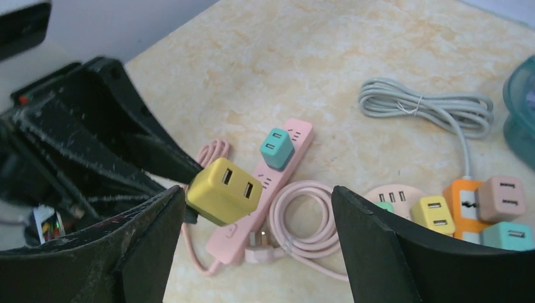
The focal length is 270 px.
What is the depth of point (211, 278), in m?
0.365
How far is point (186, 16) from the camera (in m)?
0.678
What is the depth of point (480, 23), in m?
0.467
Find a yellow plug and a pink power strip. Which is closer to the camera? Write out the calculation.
Yellow plug: at (223, 194), depth: about 17.5 cm
Pink power strip: at (225, 246), depth: about 34.6 cm
Compare the depths: 17.5 < 34.6
Closer to the camera: yellow plug
